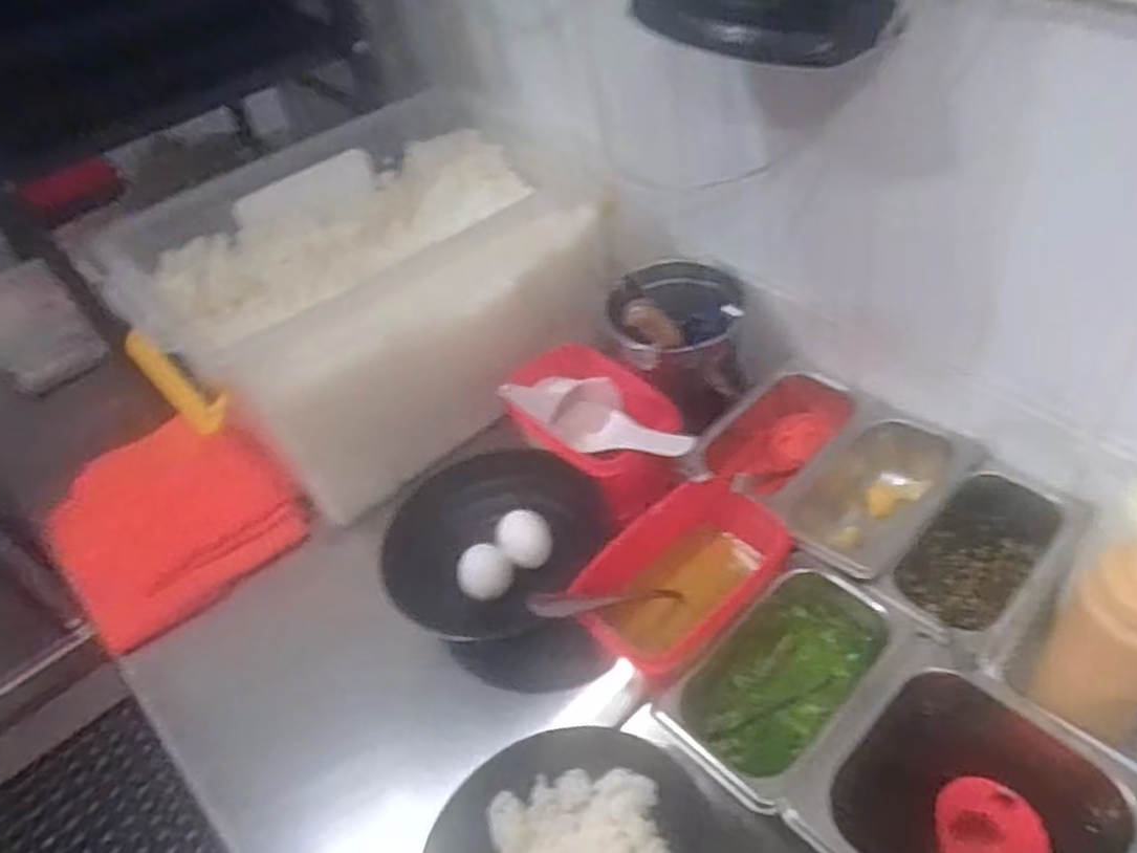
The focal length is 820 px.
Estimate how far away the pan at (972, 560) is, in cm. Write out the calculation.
Edge pixels: (1068, 496), (957, 649)
Physical size ≈ 14.6 cm
Size in the image = √((1068 - 957)² + (649 - 496)²) = 189 px
Distance = focal length × physical size / size in the image = 820 × 14.6 / 189 = 63.3 cm
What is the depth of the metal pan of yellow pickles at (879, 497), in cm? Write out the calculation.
Edge pixels: (928, 423), (812, 554)
Physical size ≈ 14.6 cm
Size in the image = √((928 - 812)² + (554 - 423)²) = 175 px
Distance = focal length × physical size / size in the image = 820 × 14.6 / 175 = 68.4 cm
